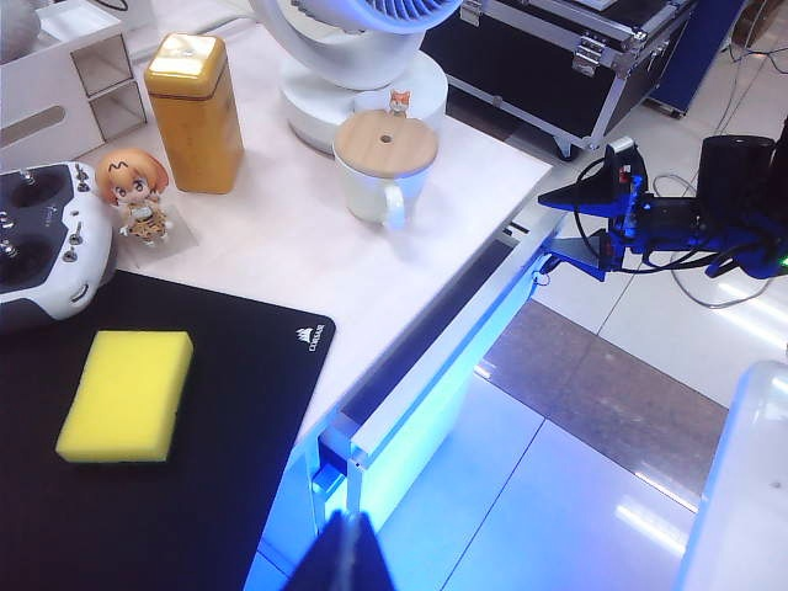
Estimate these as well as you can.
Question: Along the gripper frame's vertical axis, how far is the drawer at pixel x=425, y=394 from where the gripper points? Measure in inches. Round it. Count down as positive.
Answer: +9

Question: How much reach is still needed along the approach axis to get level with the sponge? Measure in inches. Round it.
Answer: 10

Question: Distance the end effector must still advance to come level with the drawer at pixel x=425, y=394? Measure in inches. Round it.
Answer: 13

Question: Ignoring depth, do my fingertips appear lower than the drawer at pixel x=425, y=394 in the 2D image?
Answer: yes

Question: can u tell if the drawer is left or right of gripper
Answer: right

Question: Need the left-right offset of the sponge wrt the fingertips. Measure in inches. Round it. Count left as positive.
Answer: +8

